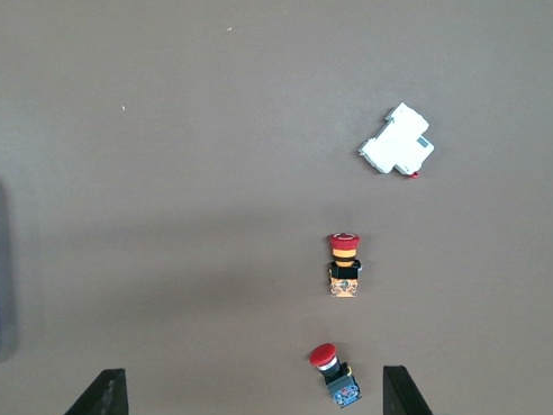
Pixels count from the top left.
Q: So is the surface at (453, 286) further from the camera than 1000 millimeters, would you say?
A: no
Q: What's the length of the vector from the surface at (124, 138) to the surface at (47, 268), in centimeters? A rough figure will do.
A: about 20 centimeters
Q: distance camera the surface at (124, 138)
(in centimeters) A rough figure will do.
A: about 56 centimeters
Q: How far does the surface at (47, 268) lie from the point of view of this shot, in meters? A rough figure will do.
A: about 0.59 meters
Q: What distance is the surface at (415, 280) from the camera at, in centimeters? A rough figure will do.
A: about 57 centimeters
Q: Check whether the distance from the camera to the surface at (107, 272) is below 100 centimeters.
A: yes
